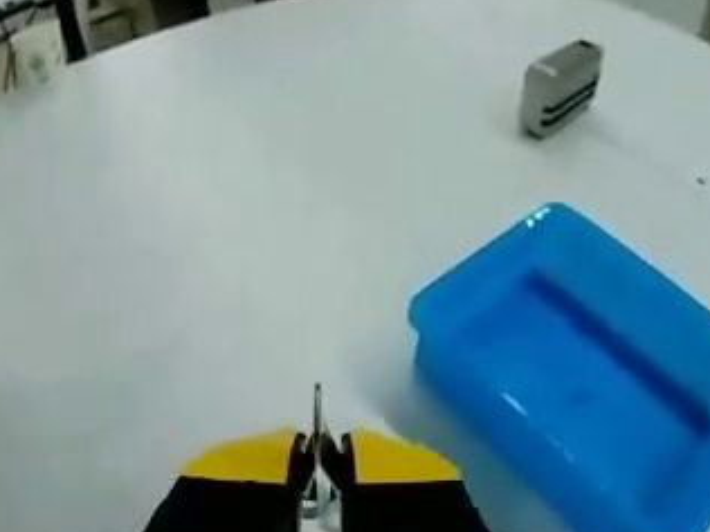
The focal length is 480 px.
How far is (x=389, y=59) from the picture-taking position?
50.5cm

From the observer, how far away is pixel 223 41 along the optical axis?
559 millimetres

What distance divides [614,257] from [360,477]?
20.7cm

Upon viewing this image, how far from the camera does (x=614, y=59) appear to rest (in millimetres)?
540

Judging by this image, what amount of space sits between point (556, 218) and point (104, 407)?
0.265 meters

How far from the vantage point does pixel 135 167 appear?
36.3 cm

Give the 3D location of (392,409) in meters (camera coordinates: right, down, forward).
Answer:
(0.019, 0.072, 0.228)

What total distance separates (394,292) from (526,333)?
0.081 meters

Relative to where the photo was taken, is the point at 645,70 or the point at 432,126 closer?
the point at 432,126

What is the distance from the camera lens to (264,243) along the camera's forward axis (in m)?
0.305

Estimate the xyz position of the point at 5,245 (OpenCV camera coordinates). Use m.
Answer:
(-0.269, -0.007, 0.296)

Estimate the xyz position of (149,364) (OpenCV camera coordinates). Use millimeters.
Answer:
(-111, 57, 240)

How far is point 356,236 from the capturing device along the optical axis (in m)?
0.311

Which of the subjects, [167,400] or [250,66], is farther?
[250,66]

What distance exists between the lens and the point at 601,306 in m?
0.250

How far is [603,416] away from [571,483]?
6.7cm

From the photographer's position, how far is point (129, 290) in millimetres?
275

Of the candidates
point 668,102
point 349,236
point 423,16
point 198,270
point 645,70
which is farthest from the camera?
point 423,16

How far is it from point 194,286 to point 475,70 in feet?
1.275

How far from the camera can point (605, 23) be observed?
0.655m

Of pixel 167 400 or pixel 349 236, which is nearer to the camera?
pixel 167 400

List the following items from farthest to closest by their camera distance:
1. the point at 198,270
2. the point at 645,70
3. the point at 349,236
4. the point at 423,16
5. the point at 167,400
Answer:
the point at 423,16
the point at 645,70
the point at 349,236
the point at 198,270
the point at 167,400

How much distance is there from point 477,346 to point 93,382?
21.0 cm
